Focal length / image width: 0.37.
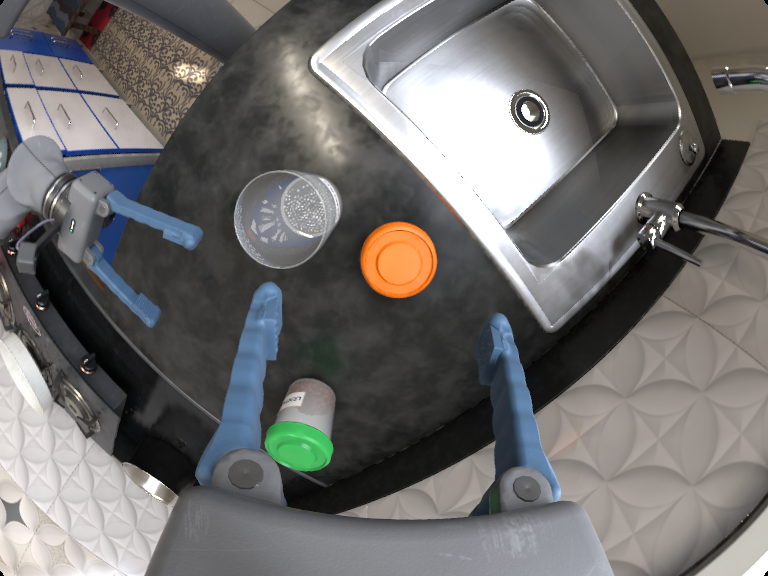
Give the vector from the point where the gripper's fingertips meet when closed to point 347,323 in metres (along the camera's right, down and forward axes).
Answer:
(-0.048, 0.027, 0.202)

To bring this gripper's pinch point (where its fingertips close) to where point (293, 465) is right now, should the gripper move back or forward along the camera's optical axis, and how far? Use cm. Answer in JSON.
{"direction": "forward", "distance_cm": 15.4}

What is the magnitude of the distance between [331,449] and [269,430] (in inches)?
3.29

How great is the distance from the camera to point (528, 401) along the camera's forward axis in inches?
4.02

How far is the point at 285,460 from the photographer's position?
0.319 meters

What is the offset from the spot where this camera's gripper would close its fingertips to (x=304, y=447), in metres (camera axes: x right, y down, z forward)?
(-0.097, 0.176, 0.131)

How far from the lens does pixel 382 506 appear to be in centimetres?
40.0

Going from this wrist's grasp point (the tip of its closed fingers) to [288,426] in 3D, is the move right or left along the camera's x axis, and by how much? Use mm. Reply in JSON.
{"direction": "left", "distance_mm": 116}

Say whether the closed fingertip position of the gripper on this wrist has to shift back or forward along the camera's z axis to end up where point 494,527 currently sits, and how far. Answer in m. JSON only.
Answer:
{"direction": "back", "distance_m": 0.133}

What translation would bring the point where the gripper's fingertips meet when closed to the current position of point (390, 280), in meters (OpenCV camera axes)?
(0.008, -0.029, 0.158)

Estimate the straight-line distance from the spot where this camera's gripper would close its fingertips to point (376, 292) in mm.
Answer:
187

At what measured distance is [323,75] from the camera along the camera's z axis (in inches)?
10.18

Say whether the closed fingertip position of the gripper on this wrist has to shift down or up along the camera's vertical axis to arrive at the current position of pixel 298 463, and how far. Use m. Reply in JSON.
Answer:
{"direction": "down", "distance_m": 0.212}

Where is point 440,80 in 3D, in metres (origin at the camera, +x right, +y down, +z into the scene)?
(0.098, -0.359, 0.401)

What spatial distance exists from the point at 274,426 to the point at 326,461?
0.081 m

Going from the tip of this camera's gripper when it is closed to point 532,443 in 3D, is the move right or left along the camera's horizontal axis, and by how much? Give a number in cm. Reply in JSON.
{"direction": "right", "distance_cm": 5.2}

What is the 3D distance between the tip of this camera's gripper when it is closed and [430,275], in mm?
171

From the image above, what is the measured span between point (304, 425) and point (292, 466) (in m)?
0.085

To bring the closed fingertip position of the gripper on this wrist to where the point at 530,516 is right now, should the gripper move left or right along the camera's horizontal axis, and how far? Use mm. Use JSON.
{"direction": "right", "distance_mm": 34}

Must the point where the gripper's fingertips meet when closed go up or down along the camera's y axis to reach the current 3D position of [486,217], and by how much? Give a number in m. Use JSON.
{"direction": "up", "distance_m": 0.105}
